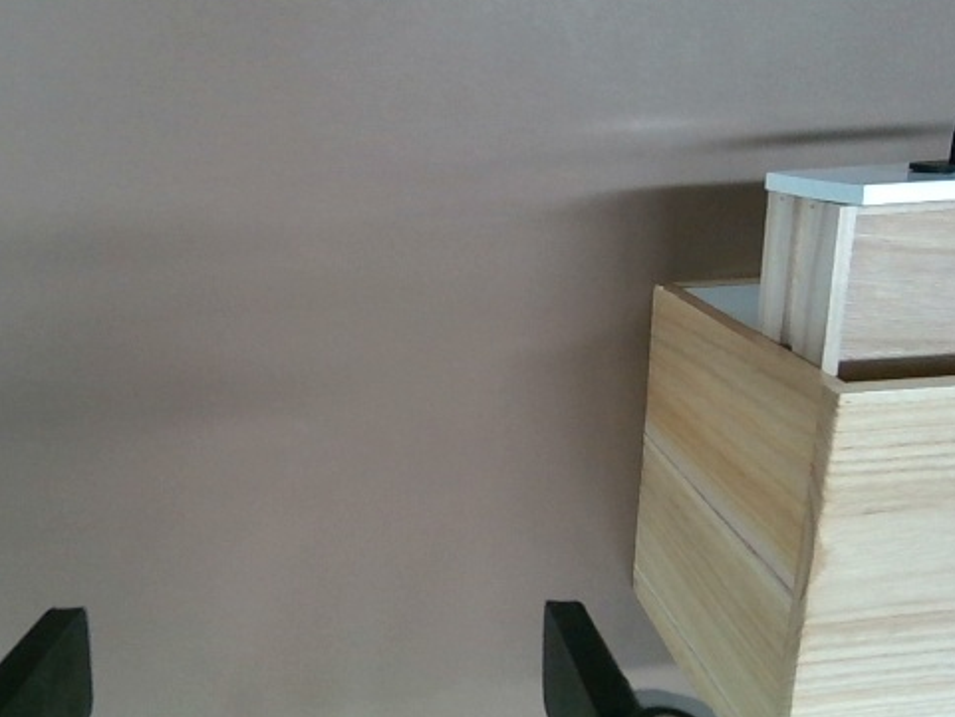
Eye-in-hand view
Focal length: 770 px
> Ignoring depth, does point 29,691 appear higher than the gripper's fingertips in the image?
No.
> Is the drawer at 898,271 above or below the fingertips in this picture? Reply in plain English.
The drawer at 898,271 appears above the fingertips in the picture.
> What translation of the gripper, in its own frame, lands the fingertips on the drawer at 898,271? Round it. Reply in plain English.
The drawer at 898,271 is 30 cm to the right, 7 cm up and 26 cm forward.
